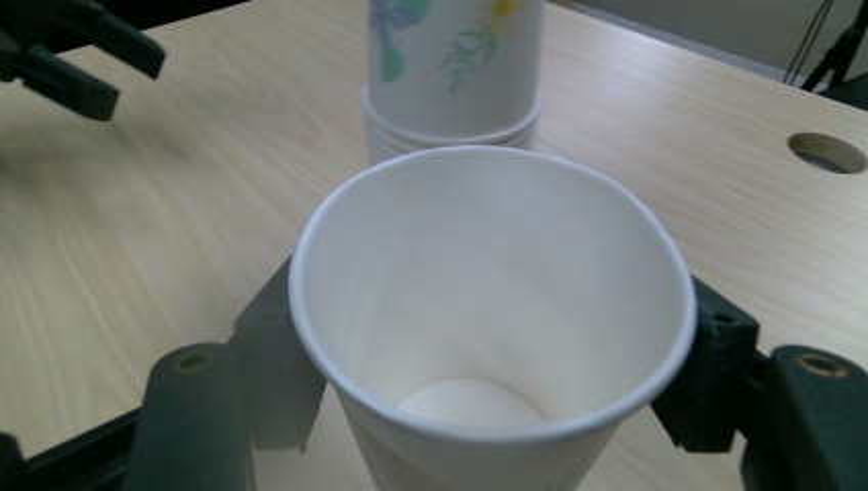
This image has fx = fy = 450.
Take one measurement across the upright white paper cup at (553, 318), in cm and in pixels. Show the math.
Real span ~ 6.0 cm
Endpoints: (293, 318), (695, 318)
Span in pixels = 695 - 293 = 402 px
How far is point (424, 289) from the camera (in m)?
0.107
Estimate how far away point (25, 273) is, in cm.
24.6
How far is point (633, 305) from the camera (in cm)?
8.0
